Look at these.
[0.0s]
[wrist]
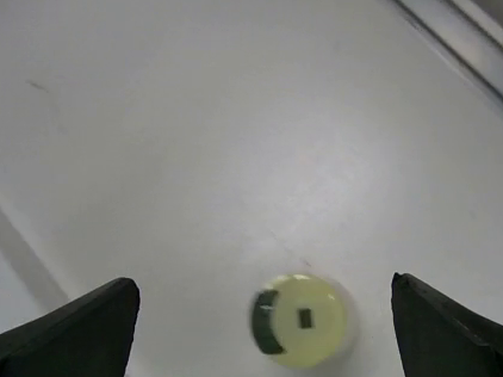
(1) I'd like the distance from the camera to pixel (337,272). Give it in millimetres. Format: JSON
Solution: {"value_mm": 328}
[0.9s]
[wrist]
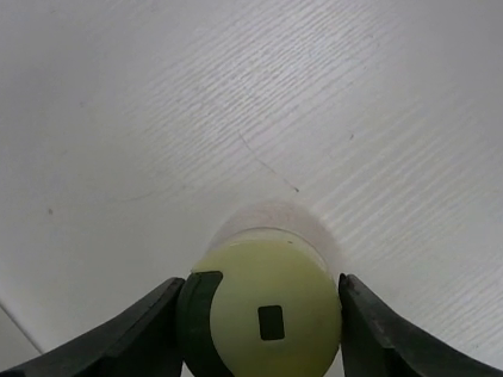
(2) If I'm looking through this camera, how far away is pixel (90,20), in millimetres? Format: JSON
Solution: {"value_mm": 242}
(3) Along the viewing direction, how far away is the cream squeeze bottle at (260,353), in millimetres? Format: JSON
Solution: {"value_mm": 123}
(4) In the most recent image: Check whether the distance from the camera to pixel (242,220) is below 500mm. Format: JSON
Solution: {"value": true}
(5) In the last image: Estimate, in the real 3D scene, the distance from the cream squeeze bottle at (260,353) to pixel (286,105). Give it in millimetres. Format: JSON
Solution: {"value_mm": 138}
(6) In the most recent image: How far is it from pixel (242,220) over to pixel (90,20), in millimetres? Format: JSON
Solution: {"value_mm": 124}
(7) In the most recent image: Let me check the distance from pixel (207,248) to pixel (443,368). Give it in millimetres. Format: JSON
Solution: {"value_mm": 171}
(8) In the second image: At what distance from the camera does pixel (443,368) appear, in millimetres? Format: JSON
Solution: {"value_mm": 71}
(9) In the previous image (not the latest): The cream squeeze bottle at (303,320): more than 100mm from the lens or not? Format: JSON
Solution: {"value": true}
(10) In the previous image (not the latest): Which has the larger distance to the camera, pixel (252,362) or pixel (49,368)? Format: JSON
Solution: {"value": "pixel (252,362)"}
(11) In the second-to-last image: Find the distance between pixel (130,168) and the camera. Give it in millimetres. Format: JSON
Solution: {"value_mm": 379}
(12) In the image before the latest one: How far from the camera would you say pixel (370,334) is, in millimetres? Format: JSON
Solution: {"value_mm": 313}
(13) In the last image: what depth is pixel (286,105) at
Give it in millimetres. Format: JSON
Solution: {"value_mm": 232}
